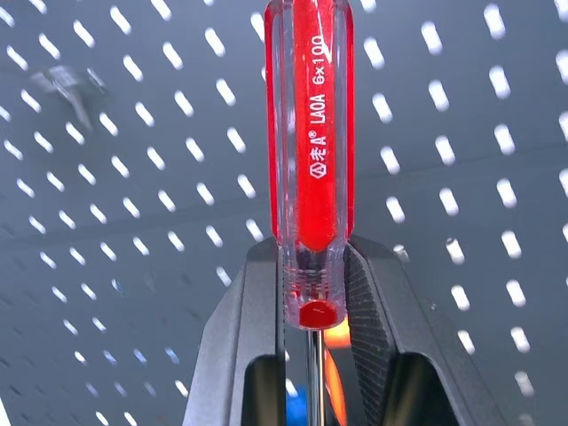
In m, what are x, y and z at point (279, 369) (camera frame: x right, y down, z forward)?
(-0.001, 0.027, 0.061)

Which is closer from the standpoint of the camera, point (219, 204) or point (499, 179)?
point (499, 179)

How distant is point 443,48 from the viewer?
0.442ft

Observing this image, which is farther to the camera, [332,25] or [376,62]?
[376,62]

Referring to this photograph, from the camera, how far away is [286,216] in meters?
0.09

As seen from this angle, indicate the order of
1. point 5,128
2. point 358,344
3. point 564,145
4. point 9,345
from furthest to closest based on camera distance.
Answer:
point 9,345 > point 5,128 > point 564,145 > point 358,344

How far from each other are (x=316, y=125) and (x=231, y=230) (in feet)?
0.30

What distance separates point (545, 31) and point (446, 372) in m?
0.14

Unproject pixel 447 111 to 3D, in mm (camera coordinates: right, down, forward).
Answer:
(65, -41, 138)

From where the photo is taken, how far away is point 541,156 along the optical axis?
0.438 ft

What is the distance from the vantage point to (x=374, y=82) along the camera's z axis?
0.467 feet

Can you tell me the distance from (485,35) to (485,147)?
0.139 feet

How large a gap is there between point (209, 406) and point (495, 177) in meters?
0.14

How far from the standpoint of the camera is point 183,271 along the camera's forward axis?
6.73 inches

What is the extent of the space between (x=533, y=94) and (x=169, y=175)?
15.5cm

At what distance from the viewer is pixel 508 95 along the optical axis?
133 mm

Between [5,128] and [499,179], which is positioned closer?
[499,179]

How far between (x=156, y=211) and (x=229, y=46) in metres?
0.08

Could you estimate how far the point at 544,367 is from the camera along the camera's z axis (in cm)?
14.4

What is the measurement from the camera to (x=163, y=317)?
0.18 m

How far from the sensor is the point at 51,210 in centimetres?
17.9

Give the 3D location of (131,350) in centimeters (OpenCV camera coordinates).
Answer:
(-8.0, 7.1, 18.3)

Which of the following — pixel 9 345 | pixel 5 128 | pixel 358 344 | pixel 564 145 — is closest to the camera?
pixel 358 344
